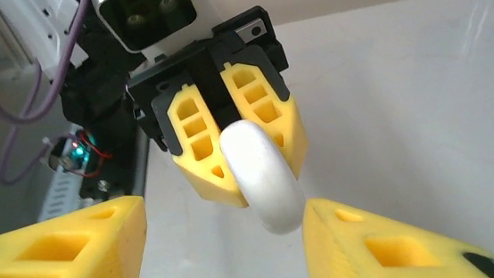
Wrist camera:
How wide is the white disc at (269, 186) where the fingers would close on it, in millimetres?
19 mm
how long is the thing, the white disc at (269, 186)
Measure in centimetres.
4.5 cm
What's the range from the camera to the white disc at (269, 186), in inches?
4.9 in
